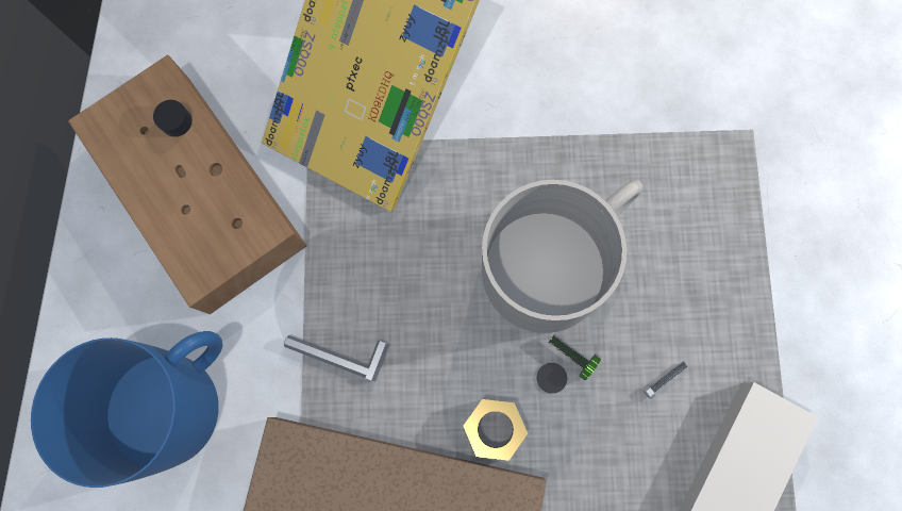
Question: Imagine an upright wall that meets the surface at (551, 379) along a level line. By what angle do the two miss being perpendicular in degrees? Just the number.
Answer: 0

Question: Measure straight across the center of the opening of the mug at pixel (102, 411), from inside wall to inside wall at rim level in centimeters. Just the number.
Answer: 8.7

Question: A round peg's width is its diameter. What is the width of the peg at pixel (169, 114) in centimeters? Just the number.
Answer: 2.3

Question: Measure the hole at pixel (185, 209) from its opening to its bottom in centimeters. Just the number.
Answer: 0.5

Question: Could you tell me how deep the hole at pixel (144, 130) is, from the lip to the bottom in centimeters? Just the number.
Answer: 0.7

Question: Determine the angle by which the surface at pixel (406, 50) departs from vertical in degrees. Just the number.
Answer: 56

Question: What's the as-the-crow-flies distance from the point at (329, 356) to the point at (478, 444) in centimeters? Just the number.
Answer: 12.3

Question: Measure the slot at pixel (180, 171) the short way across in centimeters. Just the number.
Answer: 0.6

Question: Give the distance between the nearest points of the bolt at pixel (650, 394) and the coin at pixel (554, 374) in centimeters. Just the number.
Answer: 5.3

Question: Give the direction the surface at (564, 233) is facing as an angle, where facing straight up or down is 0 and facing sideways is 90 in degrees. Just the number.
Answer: 0

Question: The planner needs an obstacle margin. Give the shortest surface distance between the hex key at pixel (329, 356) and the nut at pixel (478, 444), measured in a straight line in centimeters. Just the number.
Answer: 7.0

